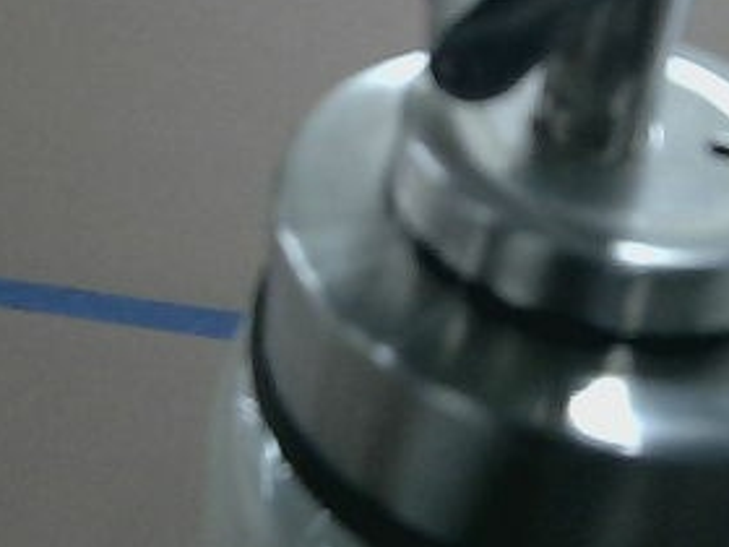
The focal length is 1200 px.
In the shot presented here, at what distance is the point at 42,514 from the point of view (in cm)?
26.6

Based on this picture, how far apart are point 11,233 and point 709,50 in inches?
10.66

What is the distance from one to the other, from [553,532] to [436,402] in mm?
12

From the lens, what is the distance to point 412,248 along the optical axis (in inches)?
3.47

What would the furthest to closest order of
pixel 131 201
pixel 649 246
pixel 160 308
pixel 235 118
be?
pixel 235 118 → pixel 131 201 → pixel 160 308 → pixel 649 246

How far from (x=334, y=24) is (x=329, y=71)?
31 mm

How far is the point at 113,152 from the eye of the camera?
36.3cm

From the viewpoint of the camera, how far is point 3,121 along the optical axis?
36.8 centimetres

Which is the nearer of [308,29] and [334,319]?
[334,319]

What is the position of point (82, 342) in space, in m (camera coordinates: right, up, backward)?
(-0.070, -0.017, -0.304)

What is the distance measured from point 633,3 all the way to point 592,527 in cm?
3.6

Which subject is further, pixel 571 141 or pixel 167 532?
pixel 167 532

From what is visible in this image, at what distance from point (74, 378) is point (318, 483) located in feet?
0.702

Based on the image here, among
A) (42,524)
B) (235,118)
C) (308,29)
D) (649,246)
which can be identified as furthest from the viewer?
(308,29)

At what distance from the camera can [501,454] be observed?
8.0 cm

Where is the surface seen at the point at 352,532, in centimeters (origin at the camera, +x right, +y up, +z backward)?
(-0.1, -1.9, -9.1)

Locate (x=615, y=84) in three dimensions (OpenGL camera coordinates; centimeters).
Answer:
(1.8, 1.3, -8.4)

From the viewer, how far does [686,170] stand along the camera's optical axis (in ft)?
0.287

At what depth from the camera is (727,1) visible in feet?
1.598

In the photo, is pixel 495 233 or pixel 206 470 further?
pixel 206 470

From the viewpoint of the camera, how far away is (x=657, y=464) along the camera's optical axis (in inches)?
3.10

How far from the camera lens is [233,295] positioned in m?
0.323

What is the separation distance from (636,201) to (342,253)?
0.021 metres
